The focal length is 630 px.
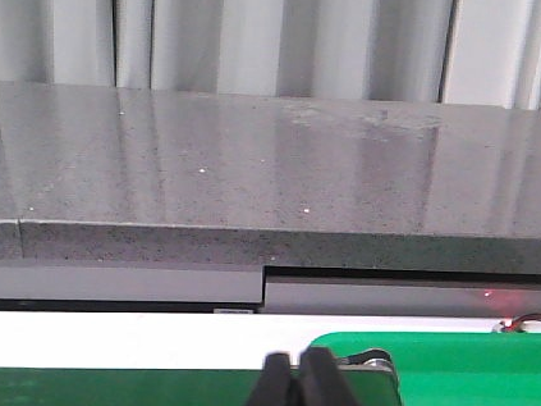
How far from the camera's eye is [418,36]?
1143mm

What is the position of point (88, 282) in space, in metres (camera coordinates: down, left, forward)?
(0.075, 0.172, 0.604)

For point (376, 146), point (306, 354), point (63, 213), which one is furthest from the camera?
point (376, 146)

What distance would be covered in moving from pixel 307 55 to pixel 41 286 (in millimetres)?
711

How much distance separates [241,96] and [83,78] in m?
0.281

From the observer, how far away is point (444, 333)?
1.784ft

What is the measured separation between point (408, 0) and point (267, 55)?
0.876 ft

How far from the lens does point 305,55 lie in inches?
45.54

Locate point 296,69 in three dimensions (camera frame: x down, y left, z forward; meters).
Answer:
(-0.242, -0.047, 1.160)

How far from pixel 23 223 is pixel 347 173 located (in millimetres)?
362

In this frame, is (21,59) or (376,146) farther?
(21,59)

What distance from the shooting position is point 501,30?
1.124 m

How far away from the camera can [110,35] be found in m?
1.131

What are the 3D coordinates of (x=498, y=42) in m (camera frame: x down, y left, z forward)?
(-0.286, -0.409, 1.132)

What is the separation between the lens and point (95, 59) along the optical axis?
1.126 metres

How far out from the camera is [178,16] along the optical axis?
1.110 metres

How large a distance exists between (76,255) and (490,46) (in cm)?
86.0

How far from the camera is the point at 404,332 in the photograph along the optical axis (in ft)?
1.786

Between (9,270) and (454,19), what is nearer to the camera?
(9,270)

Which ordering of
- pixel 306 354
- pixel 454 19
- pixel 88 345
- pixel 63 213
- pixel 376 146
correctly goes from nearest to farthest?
1. pixel 306 354
2. pixel 88 345
3. pixel 63 213
4. pixel 376 146
5. pixel 454 19

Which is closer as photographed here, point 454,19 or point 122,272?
point 122,272

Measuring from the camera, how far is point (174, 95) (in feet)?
3.615

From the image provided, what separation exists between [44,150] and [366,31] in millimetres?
607
